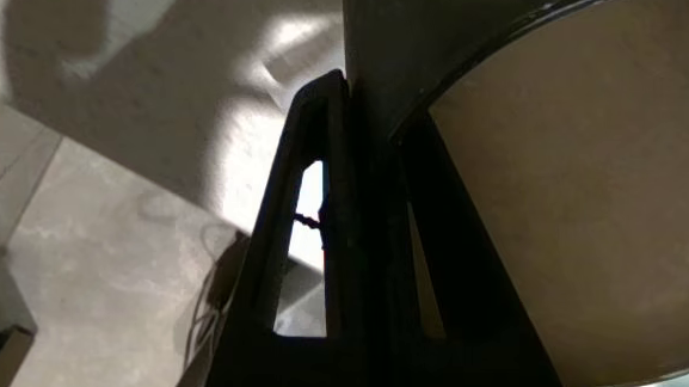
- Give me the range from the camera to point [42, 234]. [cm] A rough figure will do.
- 126 cm or so.
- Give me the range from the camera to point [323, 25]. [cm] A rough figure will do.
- 30 cm or so.
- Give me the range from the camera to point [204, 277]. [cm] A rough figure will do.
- 133 cm or so.
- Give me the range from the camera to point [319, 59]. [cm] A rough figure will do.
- 30 cm or so.
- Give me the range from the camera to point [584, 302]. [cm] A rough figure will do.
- 16 cm or so.
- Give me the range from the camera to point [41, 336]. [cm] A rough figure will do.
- 138 cm or so.
